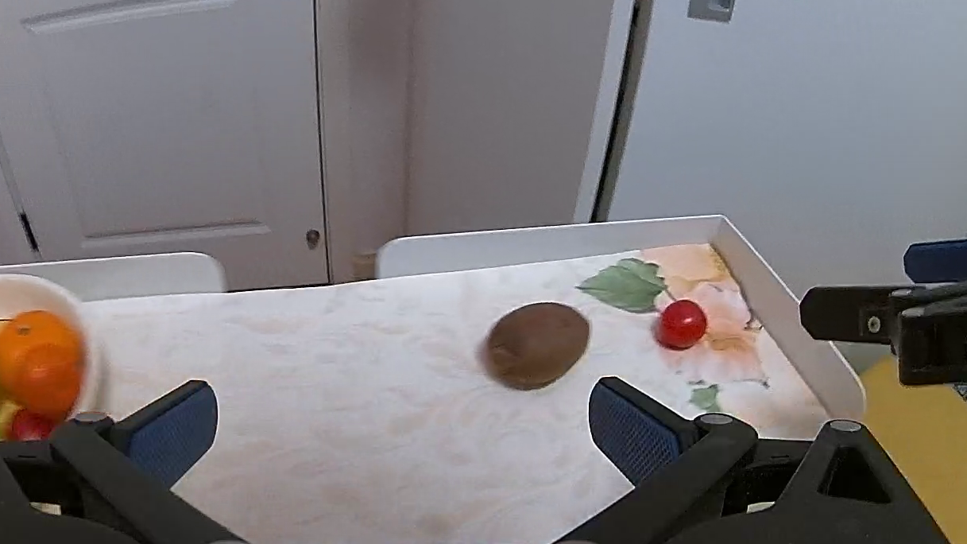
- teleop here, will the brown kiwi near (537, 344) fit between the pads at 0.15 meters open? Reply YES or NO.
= YES
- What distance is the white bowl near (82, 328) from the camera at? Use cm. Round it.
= 32
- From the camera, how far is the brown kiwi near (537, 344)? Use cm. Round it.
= 33
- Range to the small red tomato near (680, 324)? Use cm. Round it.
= 36
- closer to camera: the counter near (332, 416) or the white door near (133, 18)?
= counter
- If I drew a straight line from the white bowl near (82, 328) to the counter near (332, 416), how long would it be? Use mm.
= 160
